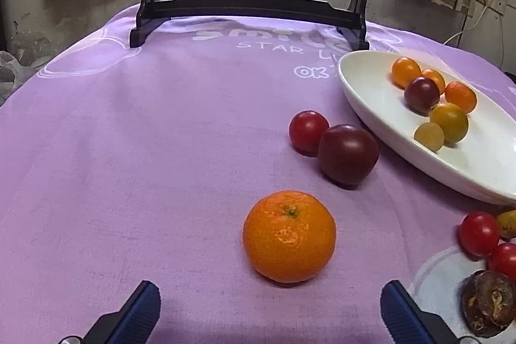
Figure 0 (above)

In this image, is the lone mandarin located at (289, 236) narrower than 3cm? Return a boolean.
False
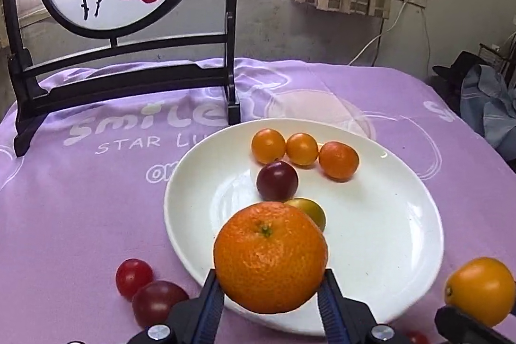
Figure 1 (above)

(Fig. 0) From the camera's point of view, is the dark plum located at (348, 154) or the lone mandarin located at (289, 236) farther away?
The dark plum
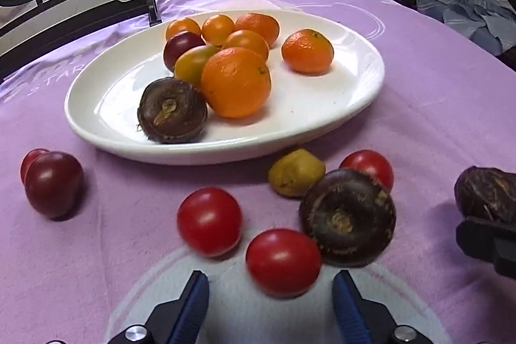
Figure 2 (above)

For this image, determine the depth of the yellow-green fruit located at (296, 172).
14.0cm
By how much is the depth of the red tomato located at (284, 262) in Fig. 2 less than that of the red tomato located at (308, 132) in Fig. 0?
9.2cm
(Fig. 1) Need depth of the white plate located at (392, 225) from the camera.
27.2cm
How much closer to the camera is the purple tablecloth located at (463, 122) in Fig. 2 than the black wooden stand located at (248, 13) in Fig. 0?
19.9cm
